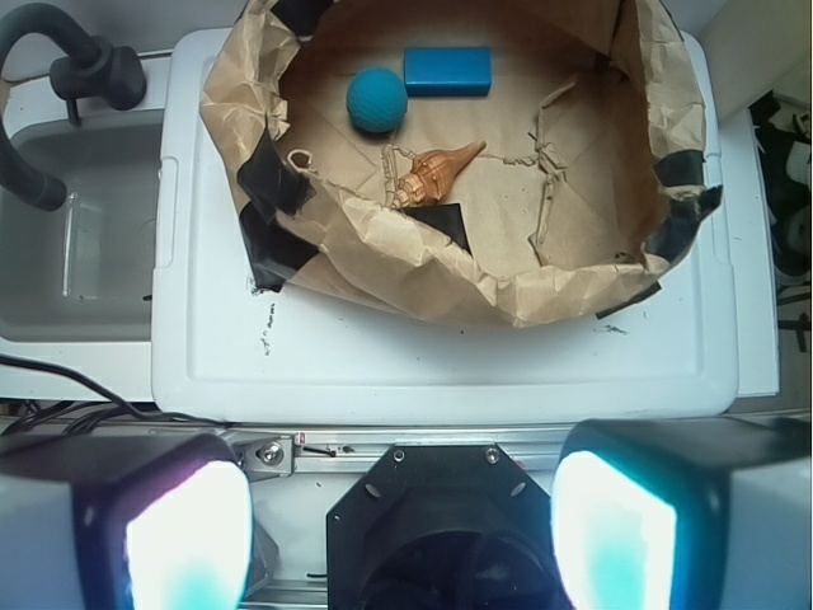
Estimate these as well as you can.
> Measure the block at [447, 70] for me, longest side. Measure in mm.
around 68 mm
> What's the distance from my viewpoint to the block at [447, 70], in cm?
Roughly 31.7 cm.
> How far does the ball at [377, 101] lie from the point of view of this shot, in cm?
The depth is 29.9 cm.
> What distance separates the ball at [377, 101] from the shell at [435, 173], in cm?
The distance is about 6.7 cm.
